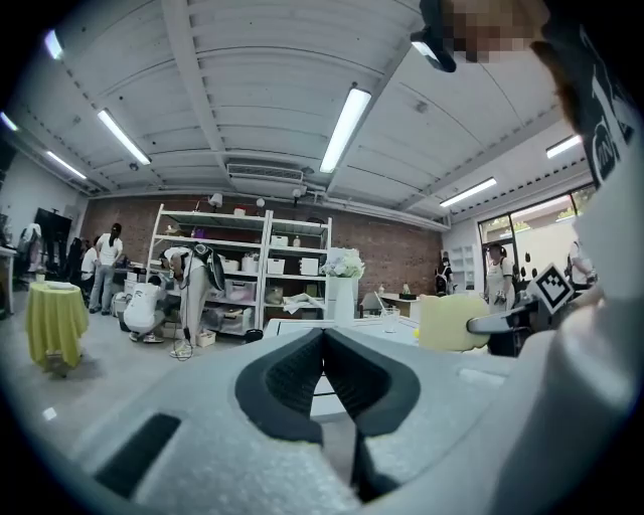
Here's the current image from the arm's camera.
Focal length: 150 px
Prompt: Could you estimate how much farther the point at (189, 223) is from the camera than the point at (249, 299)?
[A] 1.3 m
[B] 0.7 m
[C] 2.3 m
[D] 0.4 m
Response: D

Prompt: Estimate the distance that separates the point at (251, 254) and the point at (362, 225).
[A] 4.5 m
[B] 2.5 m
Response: B

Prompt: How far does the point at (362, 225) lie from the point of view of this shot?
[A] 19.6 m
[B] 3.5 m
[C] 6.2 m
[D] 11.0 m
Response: B

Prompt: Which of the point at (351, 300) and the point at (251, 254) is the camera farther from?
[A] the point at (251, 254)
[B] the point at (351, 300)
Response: A

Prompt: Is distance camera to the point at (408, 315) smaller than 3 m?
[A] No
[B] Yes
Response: B

